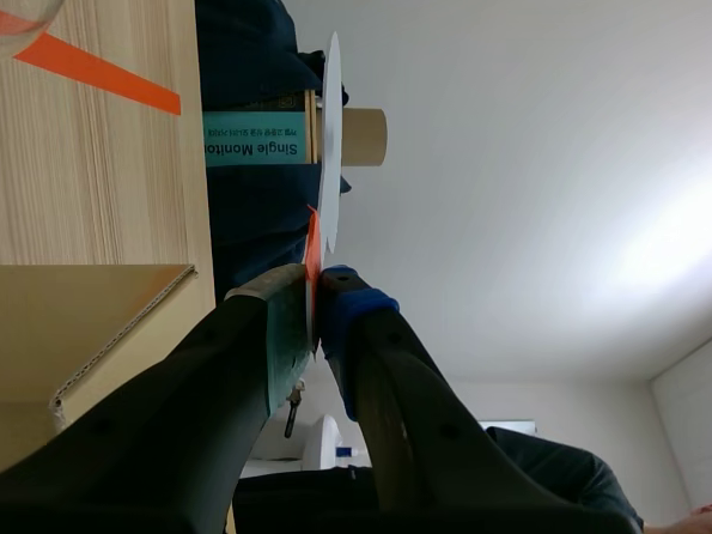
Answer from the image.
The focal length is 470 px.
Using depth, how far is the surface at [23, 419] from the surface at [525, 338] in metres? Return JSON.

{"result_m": 2.07}

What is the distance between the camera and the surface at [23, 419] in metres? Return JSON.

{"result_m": 0.11}

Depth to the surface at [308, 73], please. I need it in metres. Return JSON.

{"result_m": 0.57}

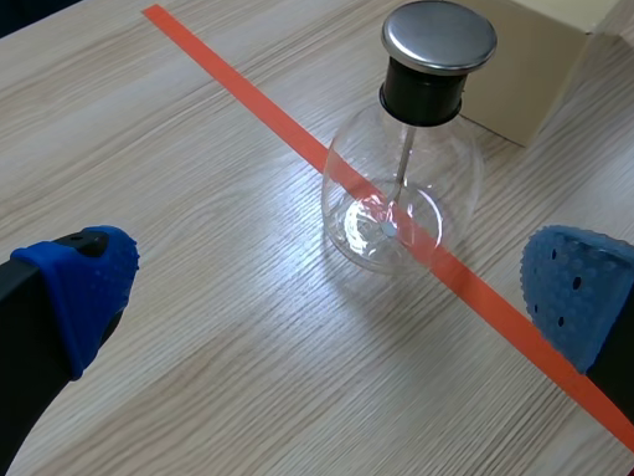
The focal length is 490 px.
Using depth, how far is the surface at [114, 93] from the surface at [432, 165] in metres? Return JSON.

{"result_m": 0.29}

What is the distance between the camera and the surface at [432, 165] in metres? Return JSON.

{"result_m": 0.26}

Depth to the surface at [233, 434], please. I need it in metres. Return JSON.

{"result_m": 0.27}

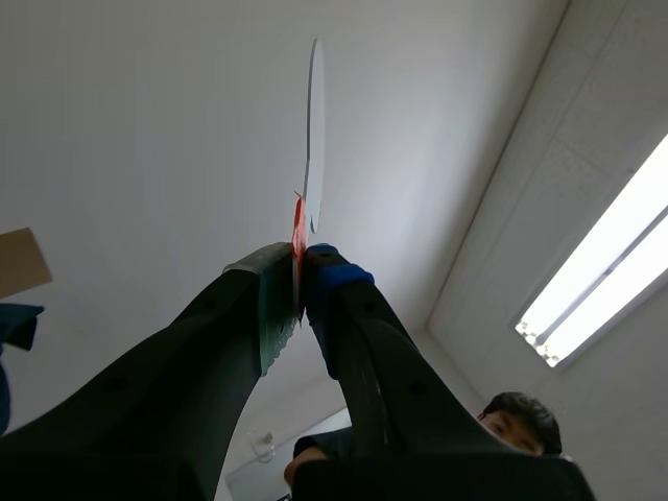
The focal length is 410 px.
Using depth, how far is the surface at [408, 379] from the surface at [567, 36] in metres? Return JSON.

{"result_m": 1.60}

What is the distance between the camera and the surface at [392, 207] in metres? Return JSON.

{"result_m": 1.57}

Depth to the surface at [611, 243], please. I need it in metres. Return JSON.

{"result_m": 1.35}

